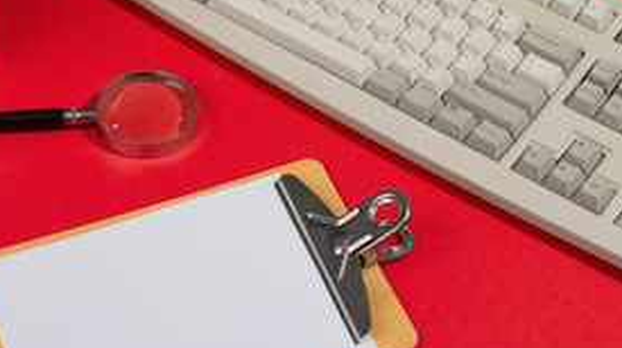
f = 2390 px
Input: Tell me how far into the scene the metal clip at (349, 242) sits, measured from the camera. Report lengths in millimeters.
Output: 1375
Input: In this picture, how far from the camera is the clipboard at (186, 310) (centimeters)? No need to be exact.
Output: 135
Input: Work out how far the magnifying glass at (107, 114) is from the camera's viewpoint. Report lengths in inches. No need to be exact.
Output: 57
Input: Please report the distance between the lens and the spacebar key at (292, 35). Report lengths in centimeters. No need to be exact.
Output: 147
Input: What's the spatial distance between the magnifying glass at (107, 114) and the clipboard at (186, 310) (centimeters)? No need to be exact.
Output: 15
